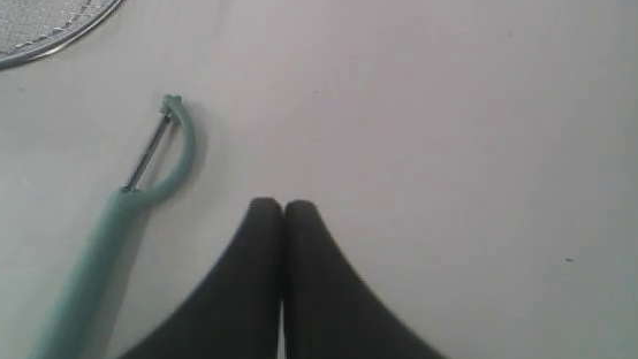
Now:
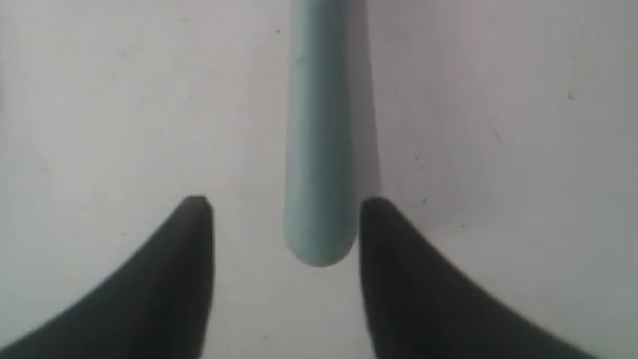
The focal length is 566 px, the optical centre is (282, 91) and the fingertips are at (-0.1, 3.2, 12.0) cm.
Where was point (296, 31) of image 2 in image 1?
[100, 220]
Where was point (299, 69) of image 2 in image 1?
[91, 240]
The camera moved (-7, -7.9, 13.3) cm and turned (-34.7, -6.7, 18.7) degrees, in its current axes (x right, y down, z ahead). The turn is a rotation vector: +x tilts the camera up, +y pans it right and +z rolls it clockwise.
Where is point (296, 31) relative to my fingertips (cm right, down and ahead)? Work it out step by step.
In image 1: (100, 220)
Lens distortion: small
Corrected for the turn = (100, 220) rotated by (34.7, 6.7, -18.7) degrees = (162, -86)
Shift in x = 162 - 296 = -134 px
Pixels from centre = 162 - 282 = -120 px
Depth = (focal length × move right - pixels from centre × move ahead) / shift = (566 × (-7) - (-120) × 13.3) / (-134) = (-3962 - (-1596)) / (-134) = -2366 / (-134) = 17.7 cm
Right of the camera = (x - centre x) × depth / focal length = (296 - 282) × 17.7 / 566 = 0.4 cm
Down from the camera = (y - centre y) × depth / focal length = (31 - 91) × 17.7 / 566 = -1.9 cm
From the fingertips = (right, down, depth) - fingertips = (0.4, -1.9, 17.7) - (-0.1, 3.2, 12.0) = (0.5, -5.1, 5.7) cm
Would the fingertips close on that exact spot? no
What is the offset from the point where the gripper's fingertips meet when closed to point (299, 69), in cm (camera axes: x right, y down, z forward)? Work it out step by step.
In image 1: (91, 240)
Lens distortion: small
Corrected for the turn = (91, 240) rotated by (34.7, 6.7, -18.7) degrees = (162, -65)
Shift in x = 162 - 299 = -137 px
Pixels from centre = 162 - 282 = -120 px
Depth = (focal length × move right - pixels from centre × move ahead) / shift = (566 × (-7) - (-120) × 13.3) / (-137) = (-3962 - (-1596)) / (-137) = -2366 / (-137) = 17.3 cm
Right of the camera = (x - centre x) × depth / focal length = (299 - 282) × 17.3 / 566 = 0.5 cm
Down from the camera = (y - centre y) × depth / focal length = (69 - 91) × 17.3 / 566 = -0.7 cm
From the fingertips = (right, down, depth) - fingertips = (0.5, -0.7, 17.3) - (-0.1, 3.2, 12.0) = (0.6, -3.9, 5.3) cm
Would the fingertips close on that exact spot? no
